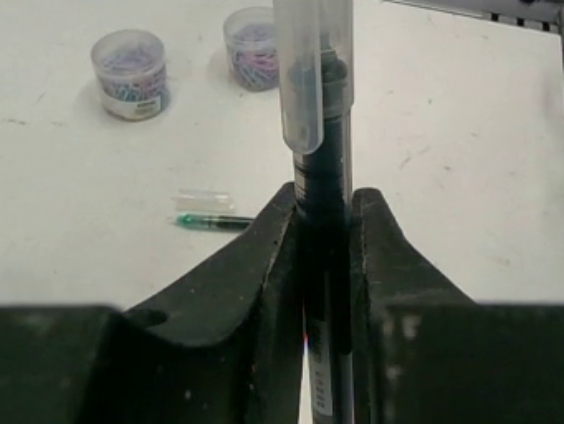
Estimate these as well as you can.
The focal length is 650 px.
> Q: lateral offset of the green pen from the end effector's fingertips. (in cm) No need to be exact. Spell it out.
Left by ten centimetres
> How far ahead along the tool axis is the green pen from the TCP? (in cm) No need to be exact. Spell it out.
Seventeen centimetres
